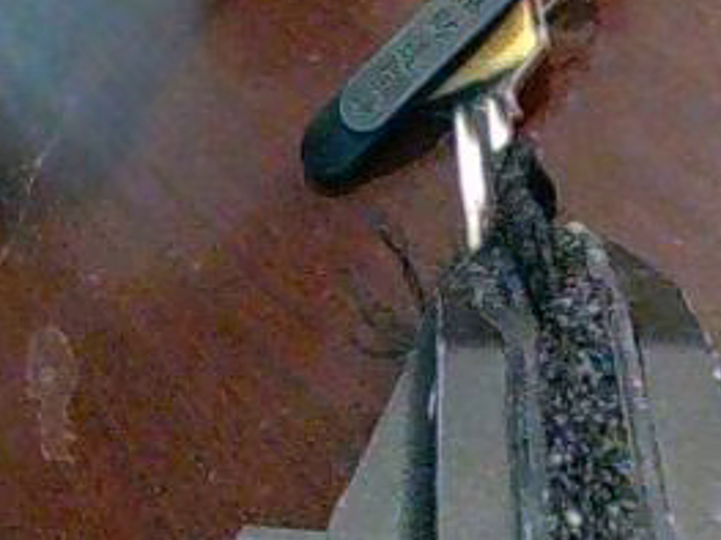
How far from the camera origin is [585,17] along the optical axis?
0.149m

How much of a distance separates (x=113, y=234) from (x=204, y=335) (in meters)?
0.028

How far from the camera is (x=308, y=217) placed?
5.91 inches

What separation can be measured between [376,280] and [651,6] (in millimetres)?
53

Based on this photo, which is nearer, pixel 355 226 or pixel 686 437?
pixel 686 437

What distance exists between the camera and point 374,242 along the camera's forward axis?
14.3 cm

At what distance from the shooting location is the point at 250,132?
164mm

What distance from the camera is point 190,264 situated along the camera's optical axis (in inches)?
6.11

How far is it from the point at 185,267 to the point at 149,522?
0.036 meters

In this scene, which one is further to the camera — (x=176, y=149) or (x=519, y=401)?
(x=176, y=149)

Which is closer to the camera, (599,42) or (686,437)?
(686,437)

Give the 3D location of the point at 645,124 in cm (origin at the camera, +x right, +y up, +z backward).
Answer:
(3.6, 1.8, -13.7)

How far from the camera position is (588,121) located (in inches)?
5.54

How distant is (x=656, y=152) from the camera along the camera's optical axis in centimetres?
13.4

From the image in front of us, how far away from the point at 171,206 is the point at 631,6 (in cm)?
7.2

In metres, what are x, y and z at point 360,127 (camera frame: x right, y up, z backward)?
(0.000, 0.019, -0.144)

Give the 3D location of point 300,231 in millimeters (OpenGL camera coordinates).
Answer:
(-8, 5, -150)

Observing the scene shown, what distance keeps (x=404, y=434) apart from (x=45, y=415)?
0.269ft

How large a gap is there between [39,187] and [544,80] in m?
0.084

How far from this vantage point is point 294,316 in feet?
0.468

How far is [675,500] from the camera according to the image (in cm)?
7.5
